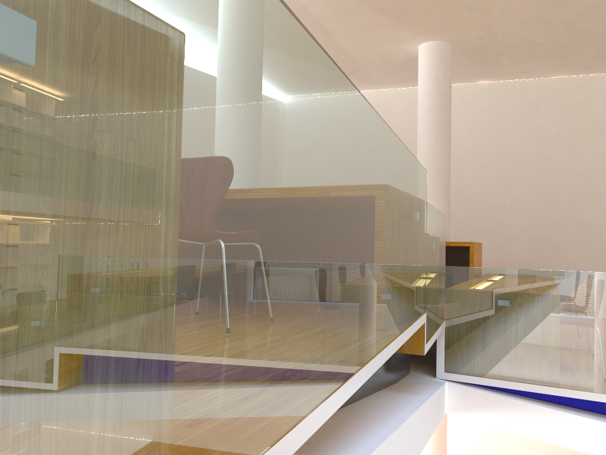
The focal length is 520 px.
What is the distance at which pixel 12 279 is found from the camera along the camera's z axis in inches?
16.0

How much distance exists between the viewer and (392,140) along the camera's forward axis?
1885 mm

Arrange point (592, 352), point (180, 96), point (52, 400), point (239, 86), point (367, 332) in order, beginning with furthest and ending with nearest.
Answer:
point (592, 352), point (367, 332), point (239, 86), point (180, 96), point (52, 400)

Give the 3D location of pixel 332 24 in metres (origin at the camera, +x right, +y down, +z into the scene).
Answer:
(0.36, -2.47, 6.39)

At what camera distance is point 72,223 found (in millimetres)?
463

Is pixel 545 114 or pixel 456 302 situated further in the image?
pixel 545 114

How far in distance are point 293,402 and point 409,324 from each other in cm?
142

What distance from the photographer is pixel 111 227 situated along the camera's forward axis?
51 centimetres

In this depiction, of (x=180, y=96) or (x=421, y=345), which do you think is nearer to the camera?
(x=180, y=96)

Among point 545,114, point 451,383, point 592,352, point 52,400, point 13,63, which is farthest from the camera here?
point 545,114

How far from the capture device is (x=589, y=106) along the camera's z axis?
7469 millimetres

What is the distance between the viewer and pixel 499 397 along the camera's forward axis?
3.58 m

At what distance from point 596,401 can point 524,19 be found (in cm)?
442

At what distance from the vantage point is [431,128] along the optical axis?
665cm

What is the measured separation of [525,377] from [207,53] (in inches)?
139

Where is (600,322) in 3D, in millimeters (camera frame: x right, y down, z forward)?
(1898, 606, 3350)

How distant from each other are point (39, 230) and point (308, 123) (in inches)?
27.0

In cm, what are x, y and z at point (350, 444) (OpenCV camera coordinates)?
(14, 63, 153)

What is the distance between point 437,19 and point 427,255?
422 cm

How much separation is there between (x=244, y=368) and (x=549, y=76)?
818 centimetres

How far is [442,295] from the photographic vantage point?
12.1 feet

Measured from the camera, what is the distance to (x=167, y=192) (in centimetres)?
60

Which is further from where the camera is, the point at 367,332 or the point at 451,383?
the point at 451,383
